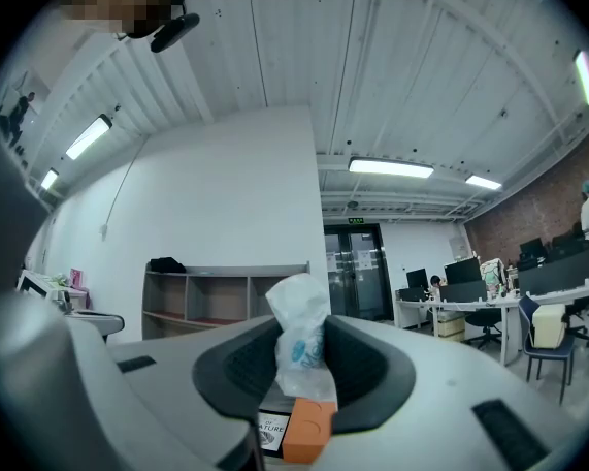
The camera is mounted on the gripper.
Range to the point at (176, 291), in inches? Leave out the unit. 29.8
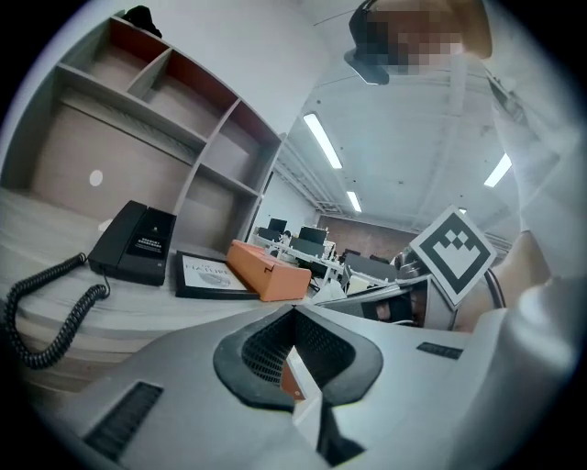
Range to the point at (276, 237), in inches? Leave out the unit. 127.0
